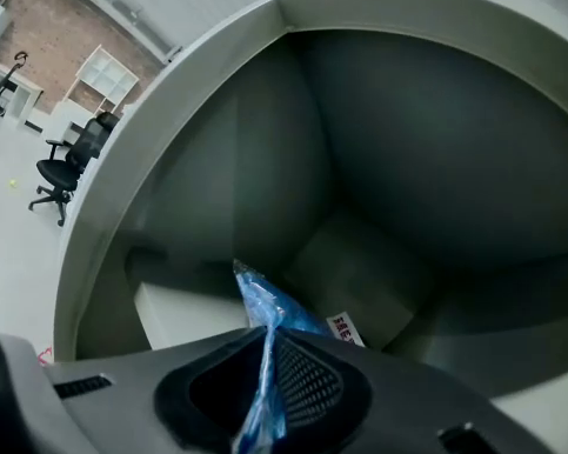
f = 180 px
Calculate the distance from the spot at pixel (x=285, y=258) to the spot at pixel (x=327, y=294). Give it in centimetres. The spot at pixel (x=285, y=258) and the spot at pixel (x=327, y=294) are 12.9 centimeters apart.
Estimate the distance from the camera to the spot at pixel (x=285, y=258). Give it in centimetres. From the viewpoint of this photo, the spot at pixel (x=285, y=258) is 39.2 centimeters away.
Measure the straight-line distance from the spot at pixel (x=335, y=228) to the spot at pixel (x=225, y=182). Give it in centimetres. The real-world distance between the spot at pixel (x=335, y=228) and the spot at pixel (x=225, y=182) is approximately 32.0 centimeters.
Compare the depth of the spot at pixel (x=422, y=219) and the spot at pixel (x=225, y=182); which is closer to the camera? The nearer to the camera, of the spot at pixel (x=422, y=219) and the spot at pixel (x=225, y=182), is the spot at pixel (x=225, y=182).
Is the camera more than 28 centimeters away from the spot at pixel (x=335, y=228)? (Y/N) Y
